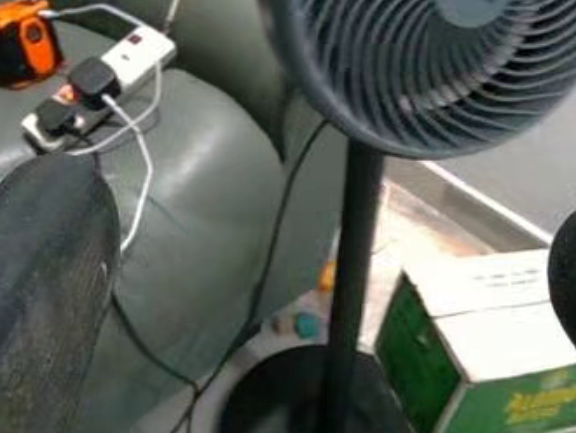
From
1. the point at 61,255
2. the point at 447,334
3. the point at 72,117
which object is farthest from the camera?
the point at 447,334

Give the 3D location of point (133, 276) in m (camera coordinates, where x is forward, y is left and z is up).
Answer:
(0.678, 0.145, -0.057)

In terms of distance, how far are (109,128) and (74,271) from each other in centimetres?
72.6

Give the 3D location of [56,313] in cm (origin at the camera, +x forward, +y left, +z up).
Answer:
(7.6, 2.4, -1.0)

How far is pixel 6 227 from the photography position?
77mm

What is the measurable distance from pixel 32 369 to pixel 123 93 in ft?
2.507

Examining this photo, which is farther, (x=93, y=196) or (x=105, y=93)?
(x=105, y=93)

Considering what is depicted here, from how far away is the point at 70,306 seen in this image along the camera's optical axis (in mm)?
81

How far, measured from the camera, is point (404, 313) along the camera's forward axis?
98.6 centimetres

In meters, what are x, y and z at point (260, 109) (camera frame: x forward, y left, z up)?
(0.785, 0.029, 0.119)

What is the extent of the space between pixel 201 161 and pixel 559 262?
0.655 meters

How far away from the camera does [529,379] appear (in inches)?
35.37

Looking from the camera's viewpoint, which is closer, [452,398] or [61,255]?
[61,255]

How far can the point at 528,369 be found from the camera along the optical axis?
887 millimetres

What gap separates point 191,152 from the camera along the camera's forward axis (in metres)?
0.746

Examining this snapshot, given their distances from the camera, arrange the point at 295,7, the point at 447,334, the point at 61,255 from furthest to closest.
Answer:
the point at 447,334, the point at 295,7, the point at 61,255

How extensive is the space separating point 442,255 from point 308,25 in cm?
90.7

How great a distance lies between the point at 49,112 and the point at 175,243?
0.220m

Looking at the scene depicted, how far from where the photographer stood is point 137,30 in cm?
84.6

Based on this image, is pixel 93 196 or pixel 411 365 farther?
pixel 411 365

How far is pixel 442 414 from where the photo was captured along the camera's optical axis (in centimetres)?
91.6

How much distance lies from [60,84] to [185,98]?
176 millimetres

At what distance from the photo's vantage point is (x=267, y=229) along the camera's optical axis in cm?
76.6
